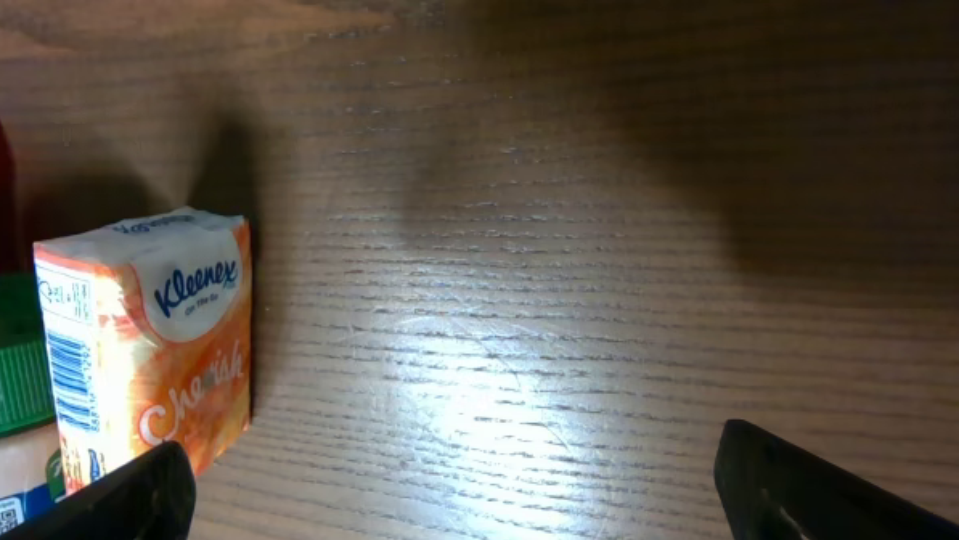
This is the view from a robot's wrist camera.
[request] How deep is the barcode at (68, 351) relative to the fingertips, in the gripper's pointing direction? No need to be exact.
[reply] 3 centimetres.
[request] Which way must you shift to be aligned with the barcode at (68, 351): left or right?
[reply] Left.
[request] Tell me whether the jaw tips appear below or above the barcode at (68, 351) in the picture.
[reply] Below.
